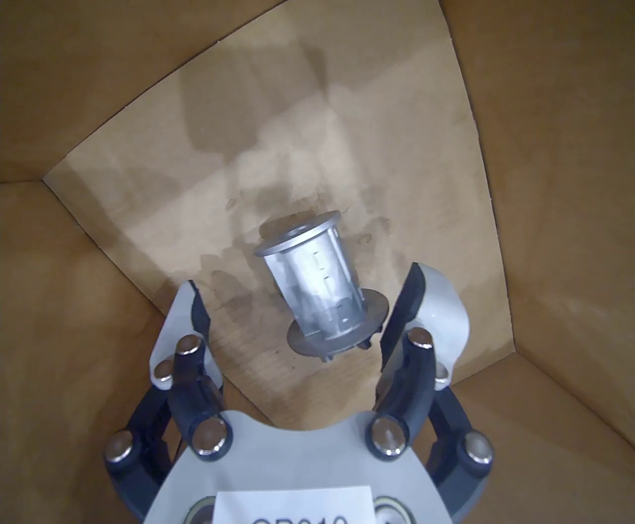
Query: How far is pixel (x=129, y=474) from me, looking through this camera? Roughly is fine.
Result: Roughly 6 cm.
